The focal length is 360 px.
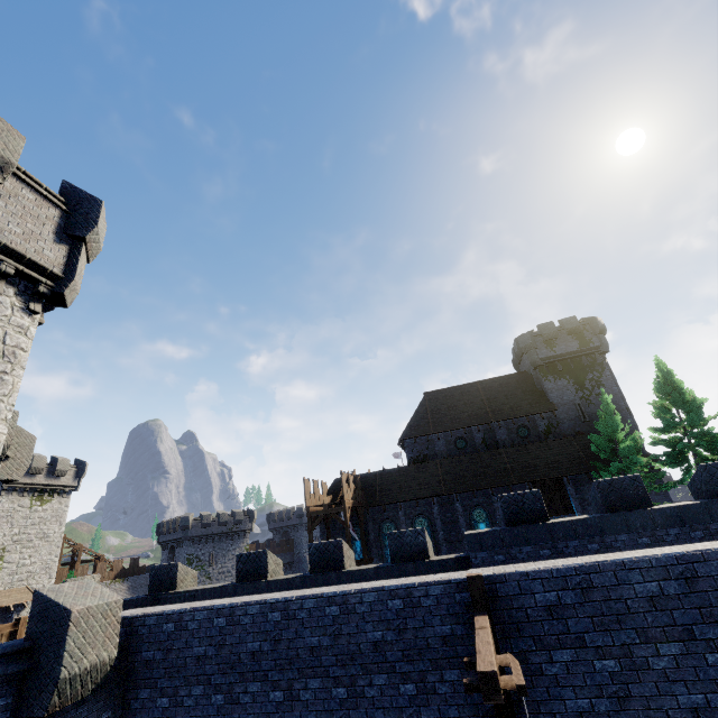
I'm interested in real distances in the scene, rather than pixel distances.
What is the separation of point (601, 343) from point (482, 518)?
20.6 meters

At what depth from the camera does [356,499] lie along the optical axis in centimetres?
2966

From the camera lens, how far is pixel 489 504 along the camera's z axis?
30.6 metres

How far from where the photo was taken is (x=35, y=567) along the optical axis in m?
36.0

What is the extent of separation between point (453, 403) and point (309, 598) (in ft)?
107

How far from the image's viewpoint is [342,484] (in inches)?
1080

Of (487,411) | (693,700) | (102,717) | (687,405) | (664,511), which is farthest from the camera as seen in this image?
(487,411)

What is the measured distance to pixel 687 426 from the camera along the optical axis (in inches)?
1108

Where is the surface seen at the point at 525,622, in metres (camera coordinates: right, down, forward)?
(3.44, 5.43, 7.41)

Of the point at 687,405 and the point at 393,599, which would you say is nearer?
the point at 393,599

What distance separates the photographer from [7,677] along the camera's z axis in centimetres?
751

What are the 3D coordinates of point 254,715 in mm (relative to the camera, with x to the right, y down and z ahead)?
(-2356, 8000, 8062)

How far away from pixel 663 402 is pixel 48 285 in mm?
38168

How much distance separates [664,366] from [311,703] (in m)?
34.0

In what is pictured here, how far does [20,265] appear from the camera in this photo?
10.0 meters

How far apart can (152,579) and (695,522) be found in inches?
740

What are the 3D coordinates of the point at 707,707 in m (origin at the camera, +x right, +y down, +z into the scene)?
(6.11, 6.11, 6.30)

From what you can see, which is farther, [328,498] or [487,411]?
[487,411]

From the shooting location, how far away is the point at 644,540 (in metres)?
10.2

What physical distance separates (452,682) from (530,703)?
1.45 metres

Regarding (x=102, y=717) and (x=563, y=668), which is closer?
(x=563, y=668)

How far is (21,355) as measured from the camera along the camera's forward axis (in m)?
9.85

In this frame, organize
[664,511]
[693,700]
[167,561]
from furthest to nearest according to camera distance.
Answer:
[167,561]
[664,511]
[693,700]
